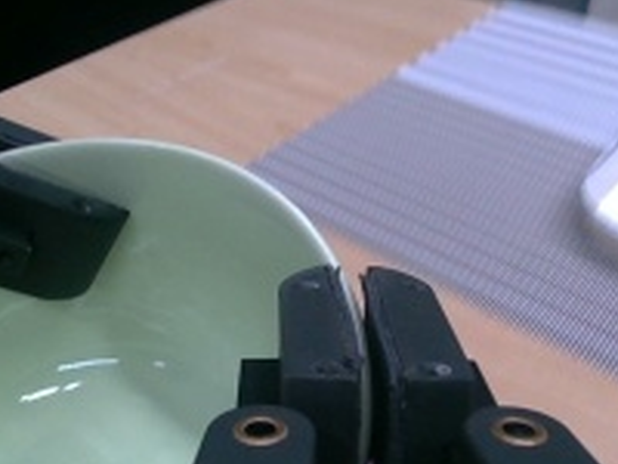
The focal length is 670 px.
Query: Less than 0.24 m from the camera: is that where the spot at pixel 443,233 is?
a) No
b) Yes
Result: a)
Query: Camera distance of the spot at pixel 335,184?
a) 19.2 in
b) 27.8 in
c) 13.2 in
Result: c)
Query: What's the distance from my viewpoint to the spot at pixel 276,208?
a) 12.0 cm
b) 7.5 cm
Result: a)
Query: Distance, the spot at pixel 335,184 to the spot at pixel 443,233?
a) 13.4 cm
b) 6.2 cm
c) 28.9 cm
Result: b)
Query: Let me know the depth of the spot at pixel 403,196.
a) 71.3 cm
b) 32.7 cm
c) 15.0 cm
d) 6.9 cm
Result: b)
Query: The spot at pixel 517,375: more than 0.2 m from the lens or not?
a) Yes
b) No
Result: a)
